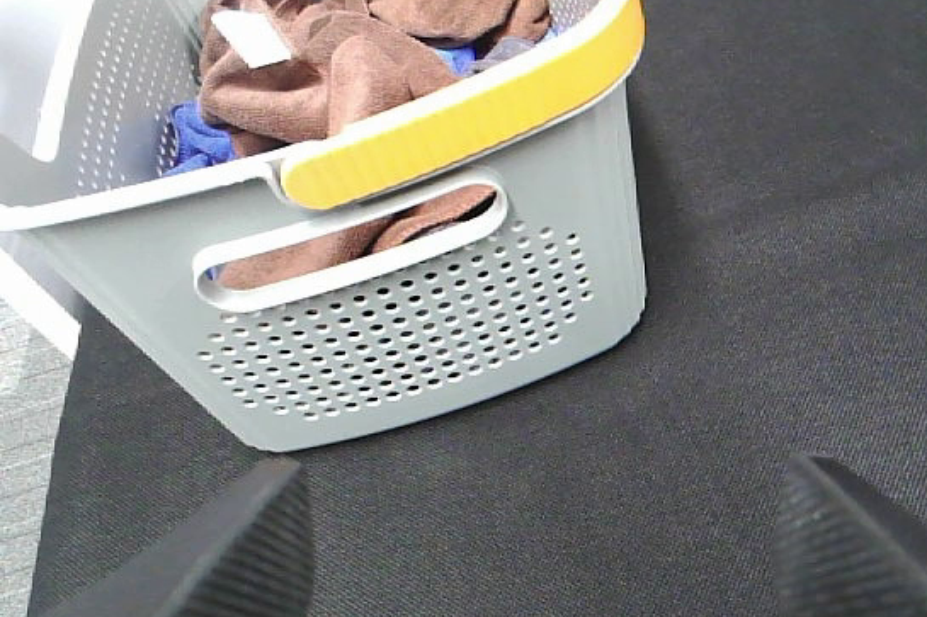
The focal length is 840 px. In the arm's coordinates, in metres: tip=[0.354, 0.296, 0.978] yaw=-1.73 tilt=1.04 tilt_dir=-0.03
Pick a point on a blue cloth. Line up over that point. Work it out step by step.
Blue cloth: at (194, 140)
Where the gripper would land: below the image
Offset right in the image ≈ -0.238 m
Offset up in the image ≈ 0.326 m
Image right, in the arm's axes = (cos(yaw), sin(yaw)) = (cos(-1.73), sin(-1.73)) = (-0.159, -0.987)
Image up, in the arm's axes = (-sin(yaw), cos(yaw)) = (0.987, -0.159)
Move = offset right × image right + offset up × image up = -0.238 × (-0.159, -0.987) + 0.326 × (0.987, -0.159) = (0.360, 0.183) m
New position = tip + move = (0.354, 0.296) + (0.360, 0.183) = (0.714, 0.479) m
Length of the move = √(0.360² + 0.183²) = 0.404 m
Lined up to begin with (within 0.02 m)? 0.404 ≥ 0.02, so no
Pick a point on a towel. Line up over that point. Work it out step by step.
Towel: at (322, 75)
Where the gripper would land: below the image
Offset right in the image ≈ -0.141 m
Offset up in the image ≈ 0.314 m
Image right, in the arm's axes = (cos(yaw), sin(yaw)) = (cos(-1.73), sin(-1.73)) = (-0.159, -0.987)
Image up, in the arm's axes = (-sin(yaw), cos(yaw)) = (0.987, -0.159)
Move = offset right × image right + offset up × image up = -0.141 × (-0.159, -0.987) + 0.314 × (0.987, -0.159) = (0.332, 0.089) m
New position = tip + move = (0.354, 0.296) + (0.332, 0.089) = (0.686, 0.385) m
Length of the move = √(0.332² + 0.089²) = 0.344 m
Lined up to begin with (within 0.02 m)? 0.344 ≥ 0.02, so no
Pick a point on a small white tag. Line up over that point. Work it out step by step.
Small white tag: at (252, 38)
Where the gripper would land: below the image
Offset right in the image ≈ -0.155 m
Offset up in the image ≈ 0.290 m
Image right, in the arm's axes = (cos(yaw), sin(yaw)) = (cos(-1.73), sin(-1.73)) = (-0.159, -0.987)
Image up, in the arm's axes = (-sin(yaw), cos(yaw)) = (0.987, -0.159)
Move = offset right × image right + offset up × image up = -0.155 × (-0.159, -0.987) + 0.290 × (0.987, -0.159) = (0.311, 0.107) m
New position = tip + move = (0.354, 0.296) + (0.311, 0.107) = (0.665, 0.403) m
Length of the move = √(0.311² + 0.107²) = 0.329 m
Lined up to begin with (within 0.02 m)? 0.329 ≥ 0.02, so no
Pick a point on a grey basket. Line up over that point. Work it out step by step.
Grey basket: at (424, 337)
Where the gripper would land: below the image
Offset right in the image ≈ -0.088 m
Offset up in the image ≈ 0.169 m
Image right, in the arm's axes = (cos(yaw), sin(yaw)) = (cos(-1.73), sin(-1.73)) = (-0.159, -0.987)
Image up, in the arm's axes = (-sin(yaw), cos(yaw)) = (0.987, -0.159)
Move = offset right × image right + offset up × image up = -0.088 × (-0.159, -0.987) + 0.169 × (0.987, -0.159) = (0.181, 0.060) m
New position = tip + move = (0.354, 0.296) + (0.181, 0.060) = (0.535, 0.356) m
Length of the move = √(0.181² + 0.060²) = 0.191 m
Lined up to begin with (within 0.02 m)? 0.191 ≥ 0.02, so no
